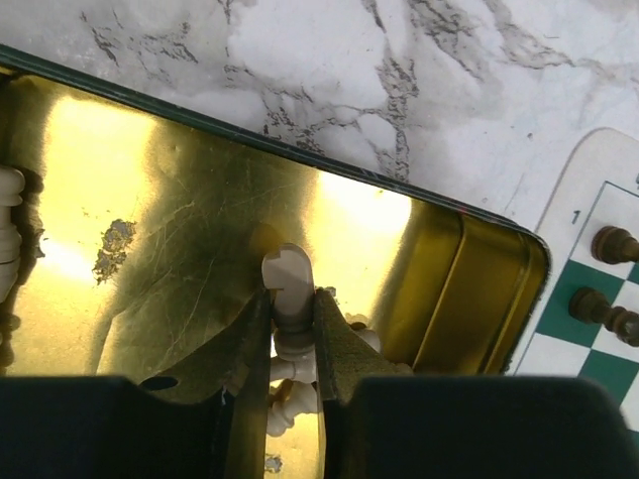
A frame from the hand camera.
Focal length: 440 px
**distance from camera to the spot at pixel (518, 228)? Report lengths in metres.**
0.124m

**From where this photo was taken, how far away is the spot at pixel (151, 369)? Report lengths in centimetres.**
16.3cm

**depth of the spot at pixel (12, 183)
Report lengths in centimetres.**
12.6cm

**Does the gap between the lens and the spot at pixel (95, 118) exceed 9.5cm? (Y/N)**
Y

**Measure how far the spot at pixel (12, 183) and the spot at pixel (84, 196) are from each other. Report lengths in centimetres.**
2.1cm

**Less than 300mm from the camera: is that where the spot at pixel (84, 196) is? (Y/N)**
Y

